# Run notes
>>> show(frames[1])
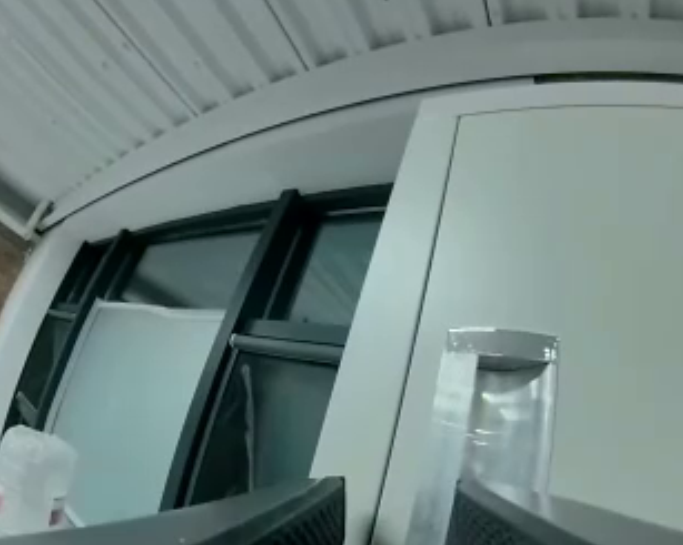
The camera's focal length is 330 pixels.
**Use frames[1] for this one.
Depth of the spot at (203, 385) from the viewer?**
Roughly 1.13 m.

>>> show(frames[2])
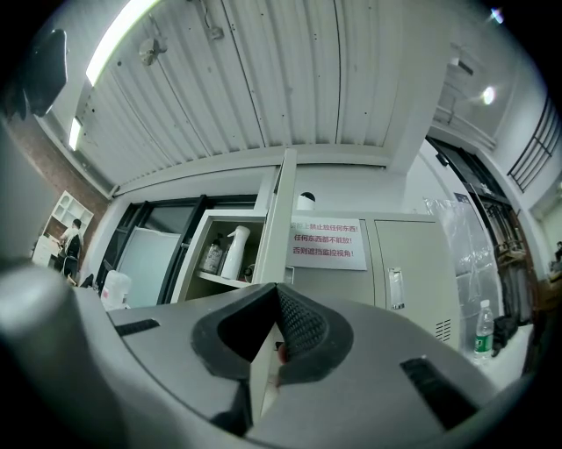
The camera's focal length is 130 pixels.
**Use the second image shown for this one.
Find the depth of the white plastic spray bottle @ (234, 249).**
0.45 m, roughly.

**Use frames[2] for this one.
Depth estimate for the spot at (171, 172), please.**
It's about 1.59 m away.

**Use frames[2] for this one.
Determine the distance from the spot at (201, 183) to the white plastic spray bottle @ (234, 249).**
It's about 1.44 m.

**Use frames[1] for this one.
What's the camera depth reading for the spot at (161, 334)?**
1.65 m, roughly.

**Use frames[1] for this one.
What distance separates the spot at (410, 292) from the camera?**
Close to 0.14 m.

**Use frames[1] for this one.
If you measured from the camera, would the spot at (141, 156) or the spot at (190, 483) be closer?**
Pretty sure it's the spot at (190, 483).

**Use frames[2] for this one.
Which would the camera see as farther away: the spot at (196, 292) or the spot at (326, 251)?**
My answer is the spot at (196, 292).

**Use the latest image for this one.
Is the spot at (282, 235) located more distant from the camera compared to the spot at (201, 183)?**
nope

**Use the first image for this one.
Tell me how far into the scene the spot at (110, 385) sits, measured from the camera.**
Around 1.69 m.

